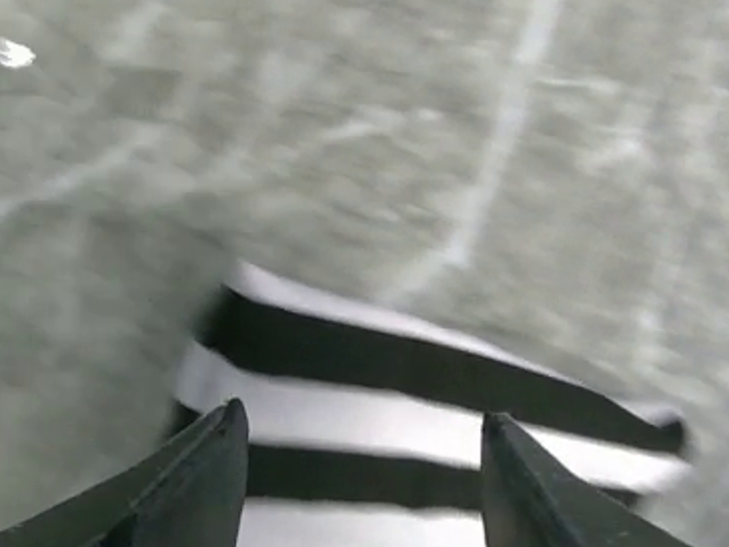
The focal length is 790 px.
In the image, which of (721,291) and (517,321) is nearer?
(517,321)

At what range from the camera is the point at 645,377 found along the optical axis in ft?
1.104

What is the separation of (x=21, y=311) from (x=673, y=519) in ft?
1.035

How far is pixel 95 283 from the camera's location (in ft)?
0.680

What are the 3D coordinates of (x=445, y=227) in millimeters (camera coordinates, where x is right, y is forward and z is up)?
(27, 264, 15)

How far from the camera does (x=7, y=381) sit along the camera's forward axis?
0.200 m

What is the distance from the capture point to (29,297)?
0.199 m

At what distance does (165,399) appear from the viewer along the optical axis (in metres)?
0.223

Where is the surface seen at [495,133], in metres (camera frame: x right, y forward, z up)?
(0.044, 0.267, 0.047)

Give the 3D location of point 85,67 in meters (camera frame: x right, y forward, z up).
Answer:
(-0.068, 0.197, 0.050)

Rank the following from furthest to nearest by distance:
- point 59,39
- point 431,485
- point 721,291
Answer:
point 721,291
point 431,485
point 59,39

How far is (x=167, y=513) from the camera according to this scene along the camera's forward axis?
9.7 centimetres

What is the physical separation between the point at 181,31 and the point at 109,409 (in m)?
0.102

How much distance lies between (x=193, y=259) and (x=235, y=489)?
3.89 inches

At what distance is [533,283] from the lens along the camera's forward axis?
29.0 centimetres

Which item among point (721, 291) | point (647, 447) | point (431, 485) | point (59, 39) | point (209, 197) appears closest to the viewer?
point (59, 39)

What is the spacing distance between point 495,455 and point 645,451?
214 millimetres

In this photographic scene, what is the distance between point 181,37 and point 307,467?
0.410 feet

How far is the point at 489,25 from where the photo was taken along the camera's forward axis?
25.8 cm

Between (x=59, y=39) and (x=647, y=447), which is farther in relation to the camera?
(x=647, y=447)

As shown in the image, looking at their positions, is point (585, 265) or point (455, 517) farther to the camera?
point (585, 265)

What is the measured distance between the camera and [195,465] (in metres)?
0.110

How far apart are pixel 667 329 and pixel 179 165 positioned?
228mm
